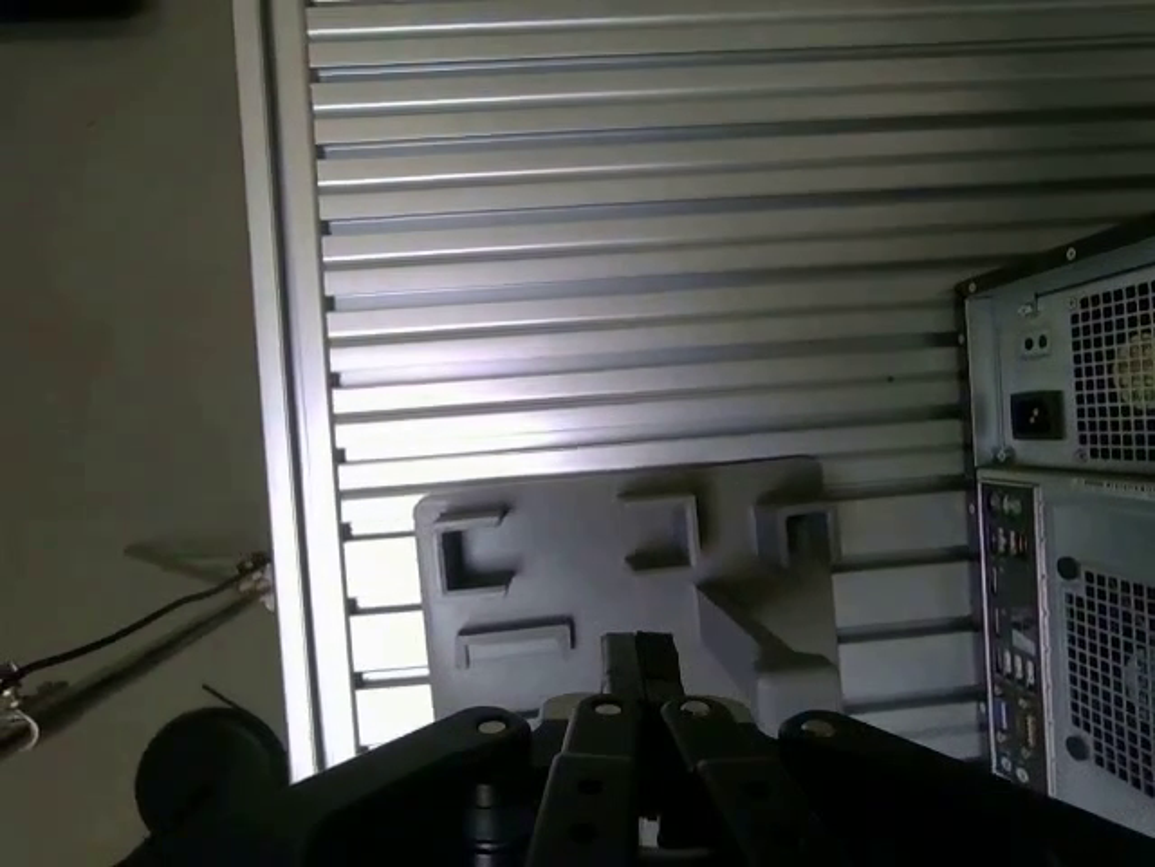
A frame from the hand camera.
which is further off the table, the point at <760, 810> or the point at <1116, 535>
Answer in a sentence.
It's the point at <760, 810>.
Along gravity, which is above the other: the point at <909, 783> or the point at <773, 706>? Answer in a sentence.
The point at <909, 783> is higher.
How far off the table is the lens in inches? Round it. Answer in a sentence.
It's 15 in up.
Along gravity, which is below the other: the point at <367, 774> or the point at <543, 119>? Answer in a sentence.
The point at <543, 119> is lower.
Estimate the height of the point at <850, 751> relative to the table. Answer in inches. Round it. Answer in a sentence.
It's 11 in up.
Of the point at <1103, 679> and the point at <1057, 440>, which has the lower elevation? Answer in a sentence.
It's the point at <1057, 440>.
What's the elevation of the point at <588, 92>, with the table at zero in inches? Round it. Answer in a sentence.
Its height is 0 in.
